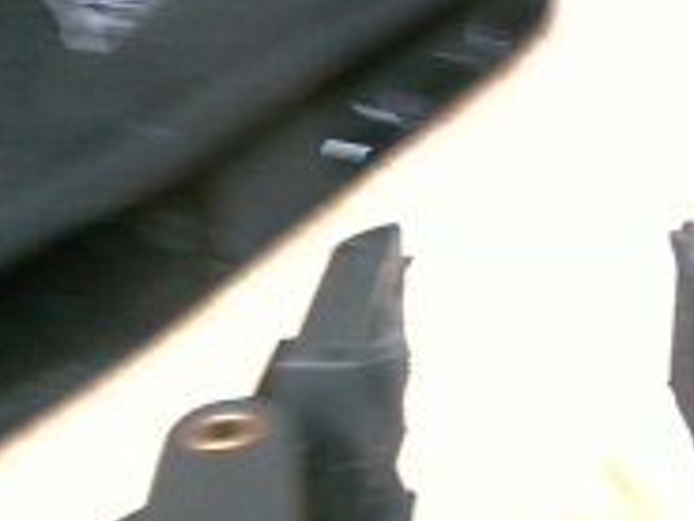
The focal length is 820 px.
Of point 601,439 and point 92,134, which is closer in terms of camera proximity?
point 601,439

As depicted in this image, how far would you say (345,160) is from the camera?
15.4 cm

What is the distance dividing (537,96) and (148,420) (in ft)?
0.29

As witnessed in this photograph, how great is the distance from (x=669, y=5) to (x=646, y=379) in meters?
0.08

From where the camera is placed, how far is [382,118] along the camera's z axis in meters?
0.16

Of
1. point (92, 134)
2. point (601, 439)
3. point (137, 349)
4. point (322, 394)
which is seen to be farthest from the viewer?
point (92, 134)

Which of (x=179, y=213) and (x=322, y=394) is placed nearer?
(x=322, y=394)

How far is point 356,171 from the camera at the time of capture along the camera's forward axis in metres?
0.15

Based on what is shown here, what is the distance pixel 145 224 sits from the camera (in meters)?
0.16

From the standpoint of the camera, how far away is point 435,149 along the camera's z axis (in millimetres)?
151

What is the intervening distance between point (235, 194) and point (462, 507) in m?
0.07

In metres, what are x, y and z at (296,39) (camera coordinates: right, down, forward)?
(-0.010, -0.045, 0.168)

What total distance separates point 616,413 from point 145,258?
86mm

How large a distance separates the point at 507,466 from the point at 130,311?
70mm

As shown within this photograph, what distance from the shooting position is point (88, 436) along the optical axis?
13.8cm

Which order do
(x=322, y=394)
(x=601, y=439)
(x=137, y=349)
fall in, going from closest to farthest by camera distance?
(x=322, y=394) → (x=601, y=439) → (x=137, y=349)

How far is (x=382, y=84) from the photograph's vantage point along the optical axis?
0.16 m

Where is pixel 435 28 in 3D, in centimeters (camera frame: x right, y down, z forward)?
(1.8, -4.8, 16.6)

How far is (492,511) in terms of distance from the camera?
0.12 m

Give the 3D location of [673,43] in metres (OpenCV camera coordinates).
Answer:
(0.064, -0.043, 0.152)

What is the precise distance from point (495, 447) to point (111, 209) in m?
0.08

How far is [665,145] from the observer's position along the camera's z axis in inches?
5.58

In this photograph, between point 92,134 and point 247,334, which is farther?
point 92,134
